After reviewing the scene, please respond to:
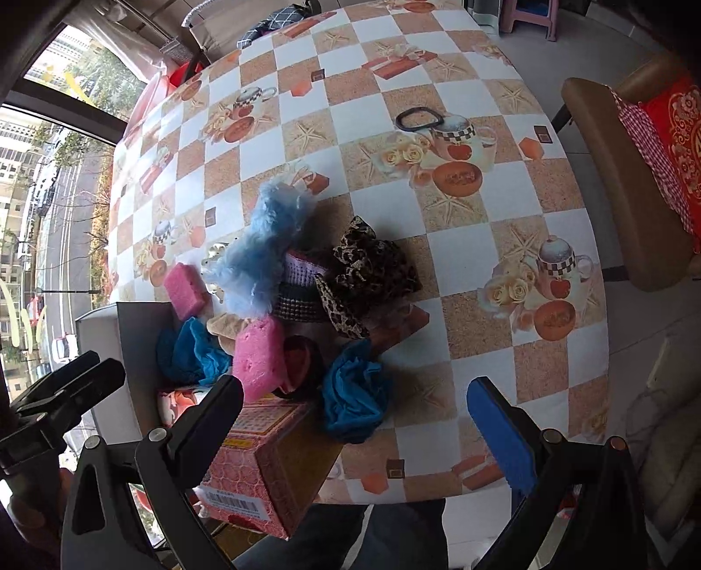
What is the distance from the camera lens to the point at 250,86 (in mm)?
298

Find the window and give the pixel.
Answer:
(53, 184)

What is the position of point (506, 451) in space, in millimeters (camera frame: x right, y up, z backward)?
(51, -51, -69)

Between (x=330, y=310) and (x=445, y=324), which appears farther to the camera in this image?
(x=445, y=324)

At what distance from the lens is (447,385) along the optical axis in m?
0.245

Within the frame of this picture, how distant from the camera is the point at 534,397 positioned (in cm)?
22.1

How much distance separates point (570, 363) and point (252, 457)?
0.983 ft

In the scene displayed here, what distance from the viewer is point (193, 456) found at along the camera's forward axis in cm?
6.5

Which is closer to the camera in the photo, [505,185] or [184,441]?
[184,441]

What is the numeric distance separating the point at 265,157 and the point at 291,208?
4.64 inches

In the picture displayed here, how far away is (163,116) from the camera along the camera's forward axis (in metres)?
0.339

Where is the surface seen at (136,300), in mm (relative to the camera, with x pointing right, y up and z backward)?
(-372, -1, -353)

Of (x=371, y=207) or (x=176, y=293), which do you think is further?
(x=176, y=293)

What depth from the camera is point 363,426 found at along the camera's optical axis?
0.655 feet

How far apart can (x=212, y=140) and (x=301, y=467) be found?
0.425 m

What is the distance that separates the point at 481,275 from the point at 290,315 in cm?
18.1

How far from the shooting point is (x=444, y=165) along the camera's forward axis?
243 mm

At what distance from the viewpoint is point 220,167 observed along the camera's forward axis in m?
0.307
